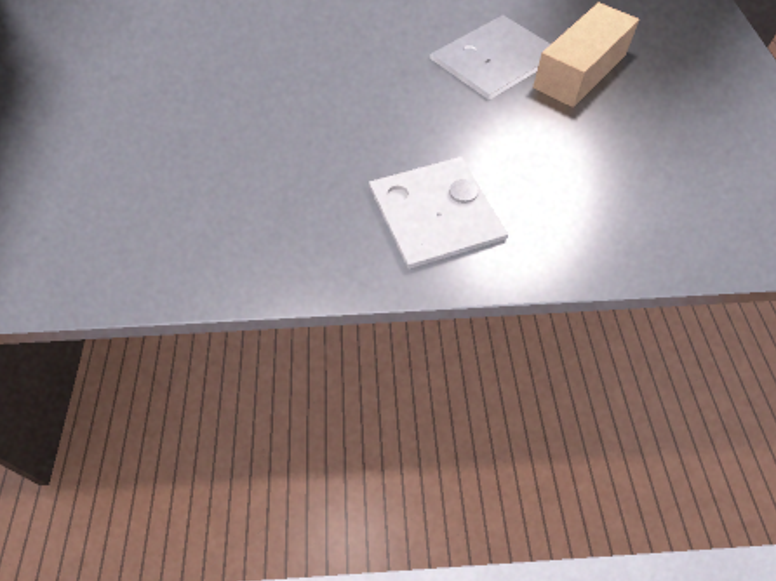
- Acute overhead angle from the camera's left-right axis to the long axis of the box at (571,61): 50°
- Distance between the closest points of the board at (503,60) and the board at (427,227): 15.6 centimetres
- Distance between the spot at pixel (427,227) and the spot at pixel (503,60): 40.8 centimetres
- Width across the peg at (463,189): 4.2 centimetres
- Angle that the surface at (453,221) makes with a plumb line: 90°
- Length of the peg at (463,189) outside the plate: 0.6 centimetres
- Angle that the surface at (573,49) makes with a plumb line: 90°
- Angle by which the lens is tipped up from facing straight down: 32°
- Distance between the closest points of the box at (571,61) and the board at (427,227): 22.4 centimetres
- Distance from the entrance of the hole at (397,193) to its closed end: 0.8 centimetres
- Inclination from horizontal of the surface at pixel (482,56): 1°
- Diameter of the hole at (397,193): 3.2 centimetres
